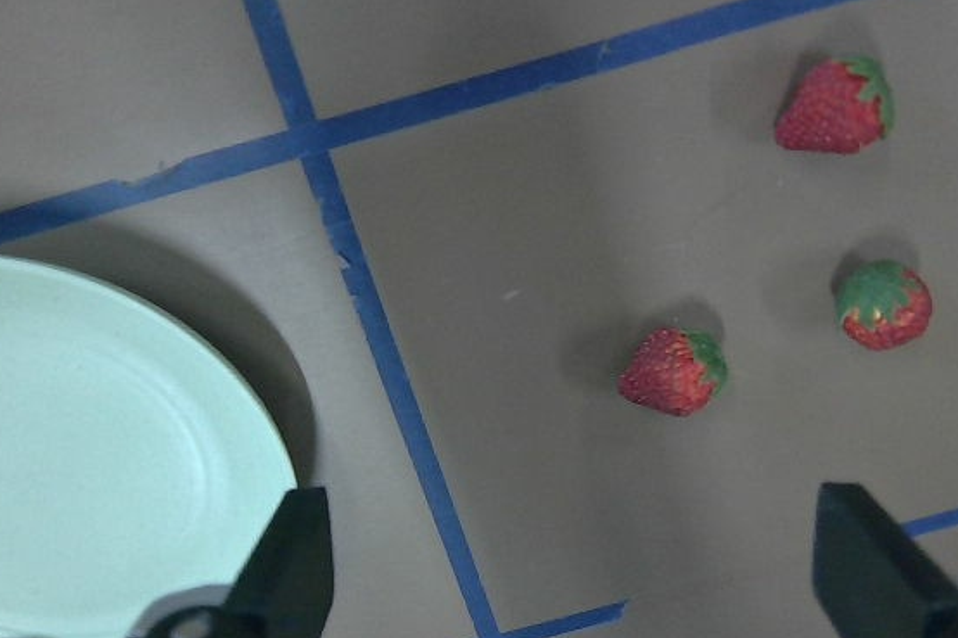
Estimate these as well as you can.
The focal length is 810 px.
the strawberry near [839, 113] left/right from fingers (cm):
8.6 to the right
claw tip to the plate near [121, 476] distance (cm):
21.0
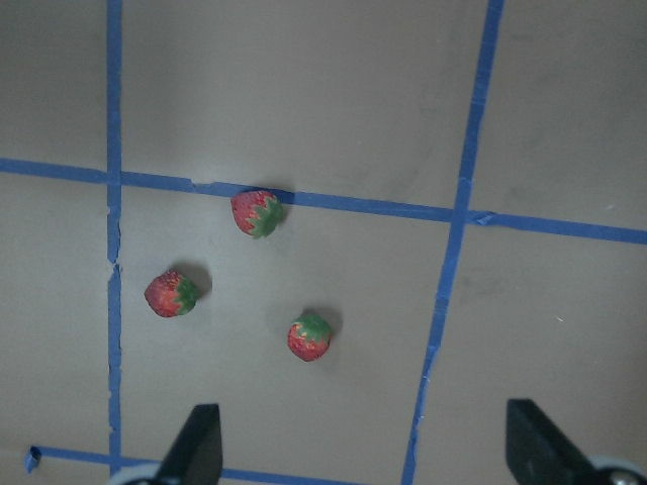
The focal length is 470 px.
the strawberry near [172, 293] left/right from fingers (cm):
11.8 to the left
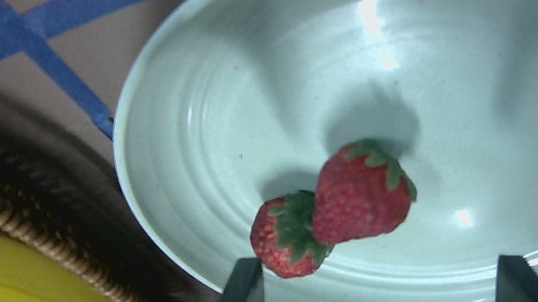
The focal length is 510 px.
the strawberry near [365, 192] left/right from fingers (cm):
0.5 to the left
